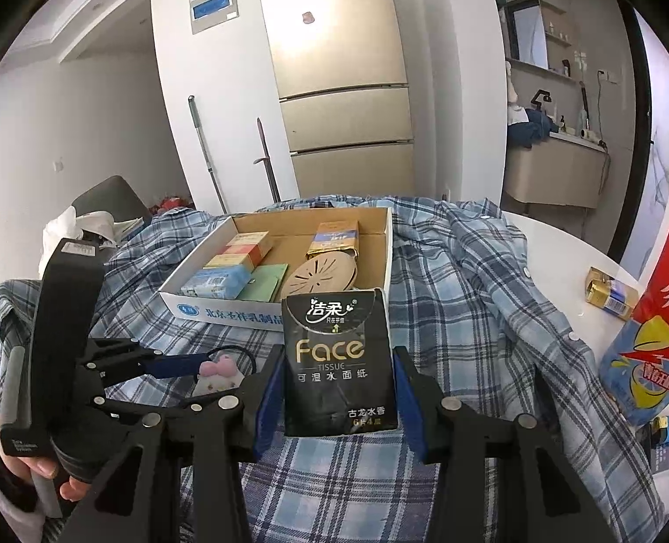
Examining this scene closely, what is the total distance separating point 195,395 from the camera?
170 millimetres

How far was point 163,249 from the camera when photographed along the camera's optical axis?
1.309 ft

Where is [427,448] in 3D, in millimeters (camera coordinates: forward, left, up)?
(59, -25, -48)

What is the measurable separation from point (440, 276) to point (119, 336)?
14.99 inches

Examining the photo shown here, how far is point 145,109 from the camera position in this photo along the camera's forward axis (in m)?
2.23

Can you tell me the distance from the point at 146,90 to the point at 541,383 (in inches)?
156.34

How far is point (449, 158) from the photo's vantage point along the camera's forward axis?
1258 mm

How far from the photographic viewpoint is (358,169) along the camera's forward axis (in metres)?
1.10

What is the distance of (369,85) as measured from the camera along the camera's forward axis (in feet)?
2.88

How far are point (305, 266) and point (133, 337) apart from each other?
23.3 cm

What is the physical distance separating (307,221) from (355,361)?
0.29m

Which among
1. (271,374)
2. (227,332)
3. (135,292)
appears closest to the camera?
(271,374)

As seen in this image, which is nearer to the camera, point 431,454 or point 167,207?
point 431,454

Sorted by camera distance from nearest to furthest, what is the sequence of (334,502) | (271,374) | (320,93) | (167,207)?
(271,374) → (334,502) → (320,93) → (167,207)

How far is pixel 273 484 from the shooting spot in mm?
132

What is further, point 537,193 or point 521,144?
point 537,193

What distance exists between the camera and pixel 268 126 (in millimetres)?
1439

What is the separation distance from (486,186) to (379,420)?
137.9cm

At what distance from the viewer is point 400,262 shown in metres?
0.30

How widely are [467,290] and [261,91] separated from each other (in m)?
1.63

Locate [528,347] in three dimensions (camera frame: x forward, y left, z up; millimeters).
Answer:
(149, -138, -53)

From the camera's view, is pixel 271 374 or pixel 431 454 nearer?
pixel 431 454

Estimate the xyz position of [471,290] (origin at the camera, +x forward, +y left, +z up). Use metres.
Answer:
(0.243, -0.136, -0.018)
